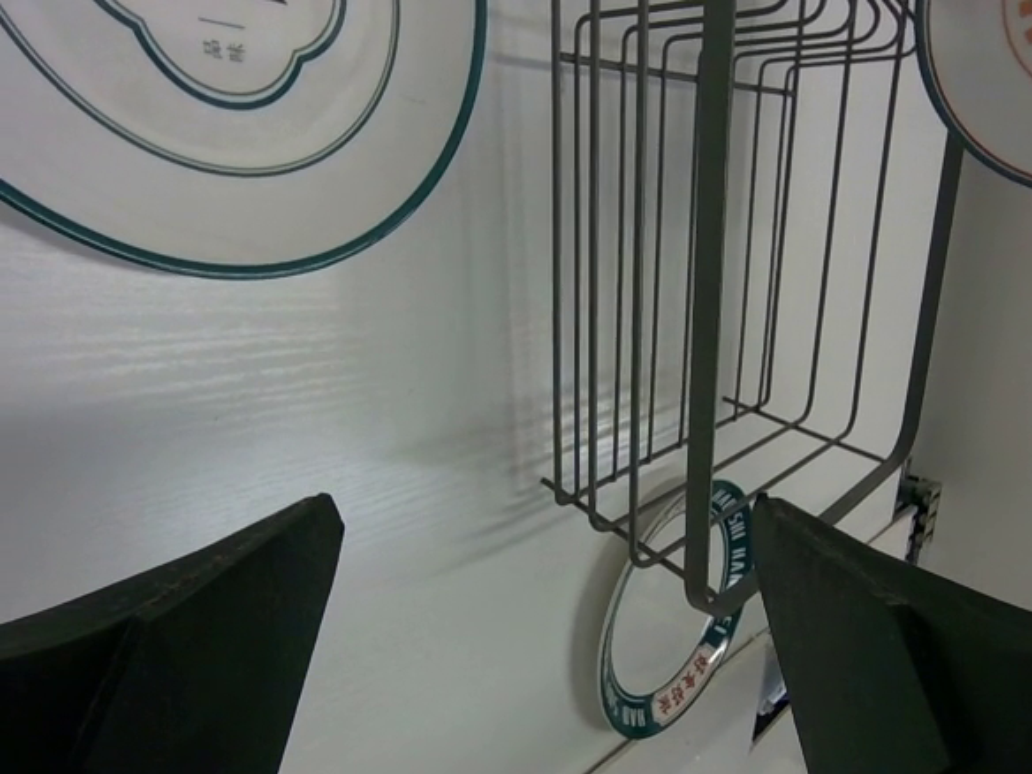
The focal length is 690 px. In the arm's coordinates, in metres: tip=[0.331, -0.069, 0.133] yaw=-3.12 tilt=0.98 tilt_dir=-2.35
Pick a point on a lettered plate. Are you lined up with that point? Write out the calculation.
Lettered plate: at (195, 136)
Going straight down, the gripper lands at: (273, 415)
Offset right in the picture ~ -0.017 m
Offset up in the picture ~ 0.086 m
Picture right, in the arm's axes = (cos(yaw), sin(yaw)) = (cos(-3.12), sin(-3.12)) = (-1.000, -0.022)
Picture up, in the arm's axes = (-sin(yaw), cos(yaw)) = (0.022, -1.000)
Move = offset right * picture right + offset up * picture up = -0.017 * (-1.000, -0.022) + 0.086 * (0.022, -1.000) = (0.019, -0.086) m
Goal = tip + move = (0.331, -0.069) + (0.019, -0.086) = (0.350, -0.155) m
Distance to move = sqrt(0.019**2 + (-0.086)**2) = 0.088 m
Lined up (within 0.02 m)? 0.088 >= 0.02, so no
